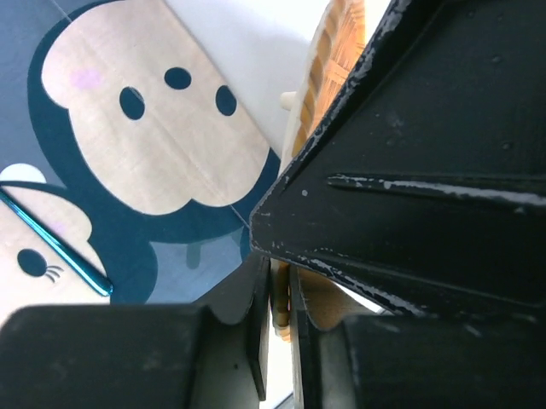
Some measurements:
which farther the spot at pixel 59,220 or the spot at pixel 408,304: the spot at pixel 59,220
Distance (the spot at pixel 237,278, the spot at pixel 182,247): 15 centimeters
farther of the spot at pixel 194,100 and the spot at pixel 237,278: the spot at pixel 194,100
distance from camera to the spot at pixel 277,20: 22 centimeters
